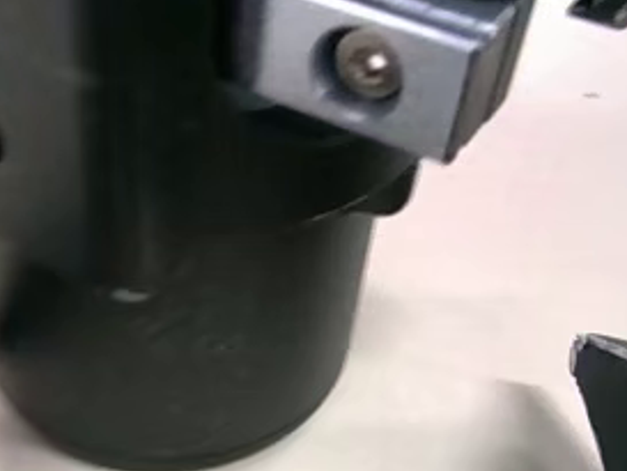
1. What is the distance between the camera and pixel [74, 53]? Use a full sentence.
Pixel [74, 53] has a depth from the camera of 0.060 m.
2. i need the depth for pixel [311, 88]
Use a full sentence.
In this image, the depth of pixel [311, 88] is roughly 0.065 m.
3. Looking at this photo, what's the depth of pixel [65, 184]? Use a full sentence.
Pixel [65, 184] appears at a camera distance of 0.065 m.
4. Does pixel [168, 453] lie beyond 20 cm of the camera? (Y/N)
N
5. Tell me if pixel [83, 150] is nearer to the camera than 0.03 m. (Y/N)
N
